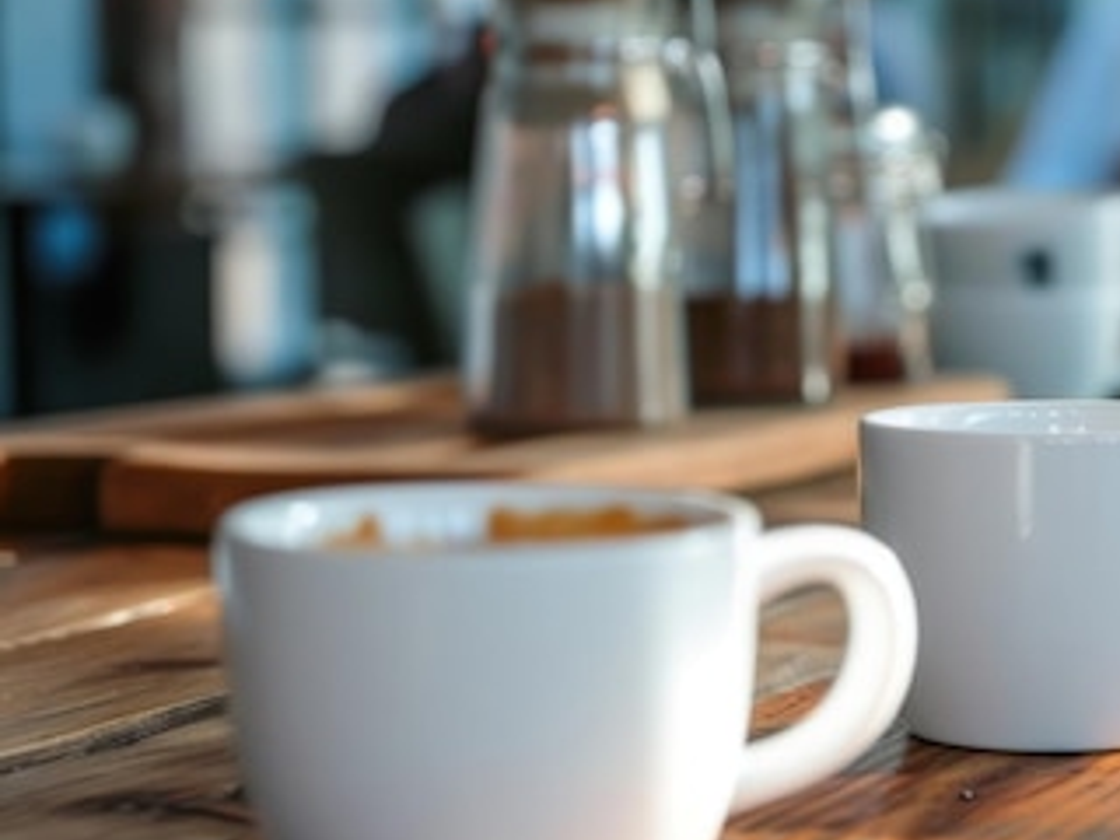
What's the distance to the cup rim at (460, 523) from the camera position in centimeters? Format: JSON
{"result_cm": 88.8}
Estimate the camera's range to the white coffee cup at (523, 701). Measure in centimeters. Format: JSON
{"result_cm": 83.5}
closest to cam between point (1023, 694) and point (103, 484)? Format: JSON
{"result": "point (1023, 694)"}
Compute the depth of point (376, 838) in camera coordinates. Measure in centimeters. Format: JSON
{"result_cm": 83.9}
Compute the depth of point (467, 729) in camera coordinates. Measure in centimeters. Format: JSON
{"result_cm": 83.5}
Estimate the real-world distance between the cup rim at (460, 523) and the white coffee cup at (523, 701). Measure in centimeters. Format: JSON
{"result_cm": 6.4}
